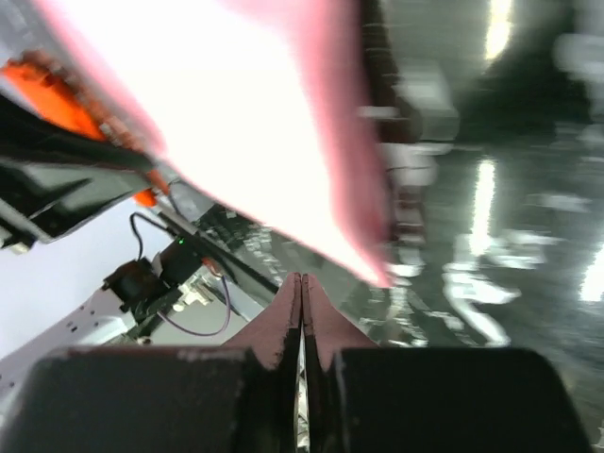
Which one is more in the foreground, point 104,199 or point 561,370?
point 561,370
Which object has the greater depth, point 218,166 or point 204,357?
point 218,166
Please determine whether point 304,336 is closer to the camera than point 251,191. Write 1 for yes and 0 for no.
1
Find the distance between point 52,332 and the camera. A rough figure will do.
49 centimetres
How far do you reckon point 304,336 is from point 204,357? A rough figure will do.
6 centimetres
